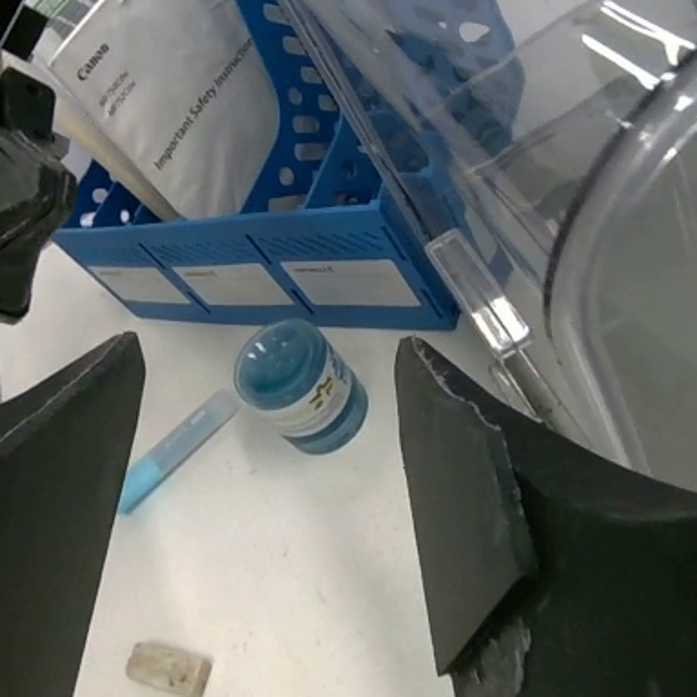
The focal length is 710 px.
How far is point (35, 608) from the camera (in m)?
0.089
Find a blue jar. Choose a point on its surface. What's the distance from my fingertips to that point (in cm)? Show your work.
Where the fingertips would meet: at (268, 353), depth: about 14.9 cm
Blue jar: at (291, 373), depth: about 43.4 cm
Ahead = object depth - fingertip depth = 43.4 - 14.9 = 28.5 cm
Right of the fingertips: about 0.2 cm
Down from the fingertips: about 4.4 cm
Total distance = sqrt(ahead^2 + right^2 + down^2) = sqrt(28.5^2 + 0.2^2 + 4.4^2) = 28.8 cm
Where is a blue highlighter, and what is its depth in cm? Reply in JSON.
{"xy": [171, 452], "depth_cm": 52.3}
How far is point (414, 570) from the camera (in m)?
0.396
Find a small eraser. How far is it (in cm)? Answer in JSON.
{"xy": [171, 670], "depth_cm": 41.7}
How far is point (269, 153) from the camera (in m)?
0.494
